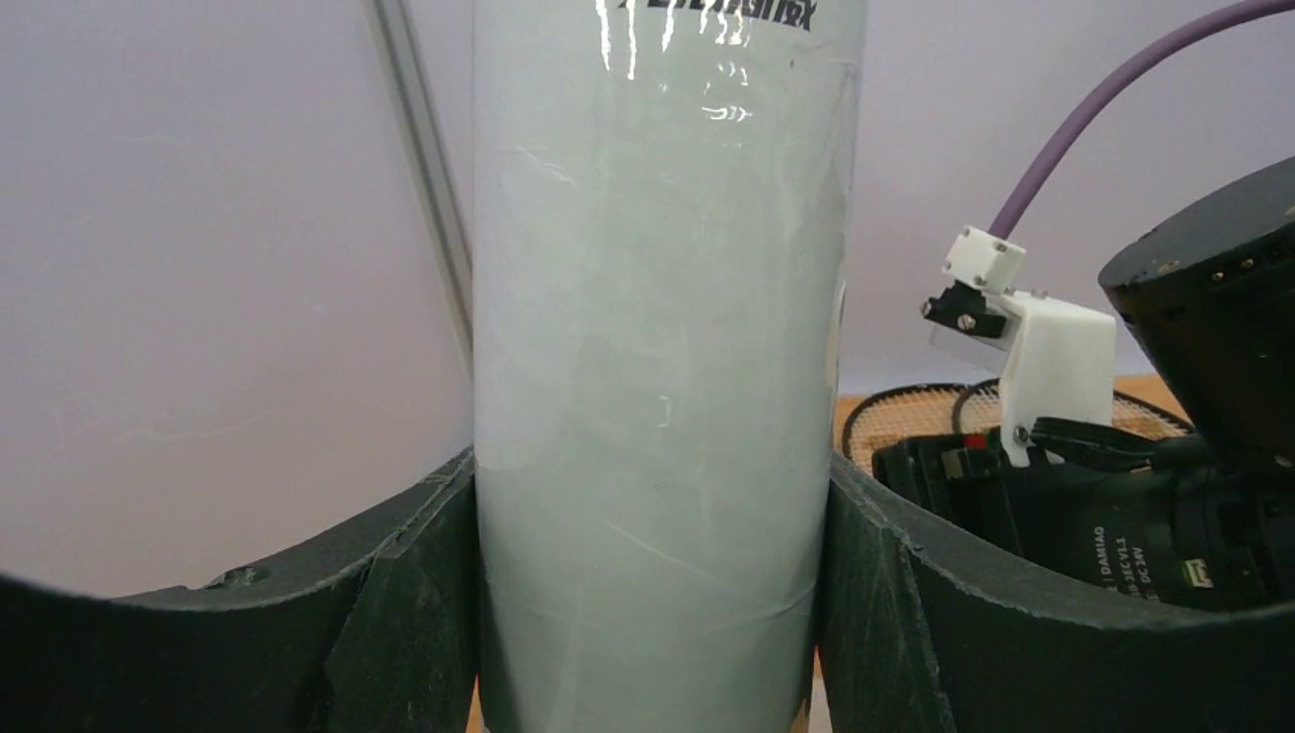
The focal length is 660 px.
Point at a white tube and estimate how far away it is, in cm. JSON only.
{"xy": [668, 113], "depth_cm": 8.2}
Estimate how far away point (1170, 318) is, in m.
0.14
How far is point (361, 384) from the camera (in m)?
0.53
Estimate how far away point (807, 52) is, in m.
0.09
